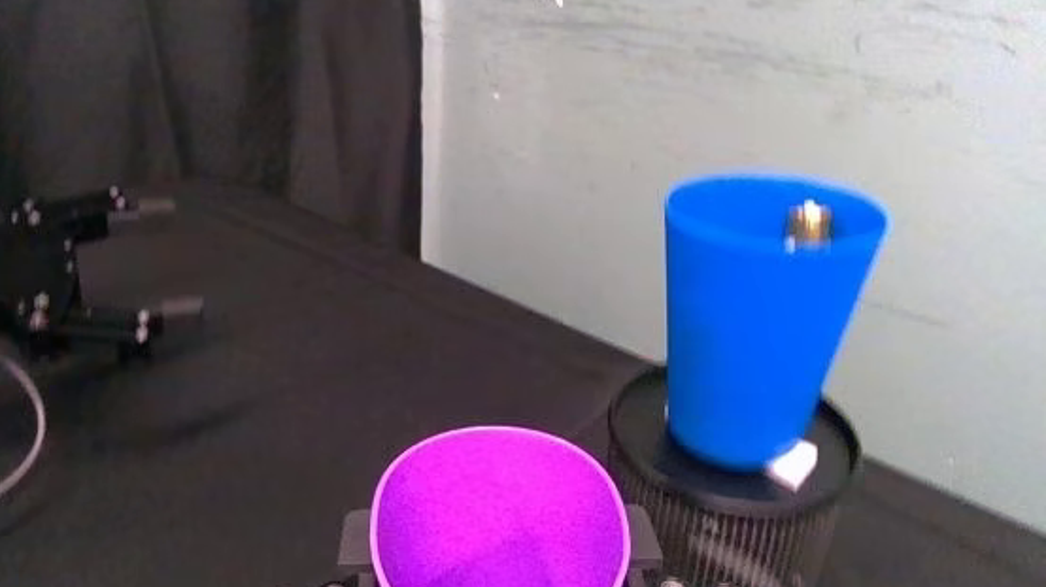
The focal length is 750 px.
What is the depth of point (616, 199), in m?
0.823
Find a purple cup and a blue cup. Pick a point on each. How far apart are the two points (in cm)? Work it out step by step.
Purple cup: pixel (499, 521), depth ≈ 17.0 cm
Blue cup: pixel (758, 304), depth ≈ 20.6 cm
Offset in the image plane ≈ 8.9 cm
Depth offset = 20.6 − 17.0 = 3.6 cm
Straight-line distance = √(offset in the image plane² + depth offset²) = √(8.9² + 3.6²) = 9.6 cm
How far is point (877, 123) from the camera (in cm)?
61.0
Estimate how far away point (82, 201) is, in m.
0.383
